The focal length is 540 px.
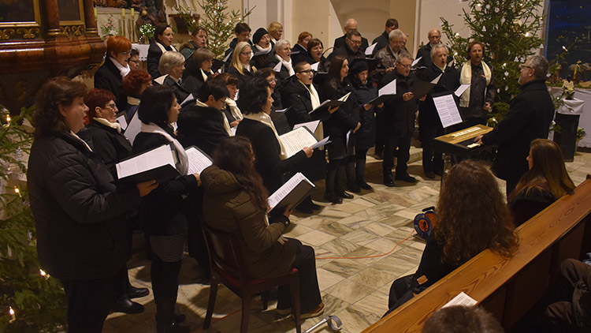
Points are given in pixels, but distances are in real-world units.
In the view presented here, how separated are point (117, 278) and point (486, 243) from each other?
2.60 metres

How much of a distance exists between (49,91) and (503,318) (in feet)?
9.07

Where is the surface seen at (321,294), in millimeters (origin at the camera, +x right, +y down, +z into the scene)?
(214, 1038, 4375)

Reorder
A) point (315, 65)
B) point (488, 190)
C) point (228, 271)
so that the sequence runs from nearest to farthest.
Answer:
1. point (488, 190)
2. point (228, 271)
3. point (315, 65)

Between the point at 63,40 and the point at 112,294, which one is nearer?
the point at 112,294

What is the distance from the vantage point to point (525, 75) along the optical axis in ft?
17.5

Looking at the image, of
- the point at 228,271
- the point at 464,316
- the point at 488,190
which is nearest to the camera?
the point at 464,316

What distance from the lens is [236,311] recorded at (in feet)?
13.4

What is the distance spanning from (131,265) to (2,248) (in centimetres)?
187

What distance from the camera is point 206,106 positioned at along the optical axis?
14.4ft

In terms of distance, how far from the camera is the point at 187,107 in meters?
4.42

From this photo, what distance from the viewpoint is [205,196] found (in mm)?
3375

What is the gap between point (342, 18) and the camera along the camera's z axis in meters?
13.2

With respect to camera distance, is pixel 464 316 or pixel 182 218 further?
pixel 182 218

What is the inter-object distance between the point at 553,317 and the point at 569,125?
6449mm

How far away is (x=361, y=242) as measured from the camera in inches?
215

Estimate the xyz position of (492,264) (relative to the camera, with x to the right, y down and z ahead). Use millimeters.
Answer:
(1060, 529, 2910)

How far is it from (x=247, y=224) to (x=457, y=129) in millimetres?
5153

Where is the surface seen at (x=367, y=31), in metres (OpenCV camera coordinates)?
(1.77, -3.32, 13.24)

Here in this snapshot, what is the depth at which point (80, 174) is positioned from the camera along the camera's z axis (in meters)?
2.72

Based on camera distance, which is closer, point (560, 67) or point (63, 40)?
point (63, 40)

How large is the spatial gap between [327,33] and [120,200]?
35.4ft

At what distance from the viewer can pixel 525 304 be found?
3.35 meters
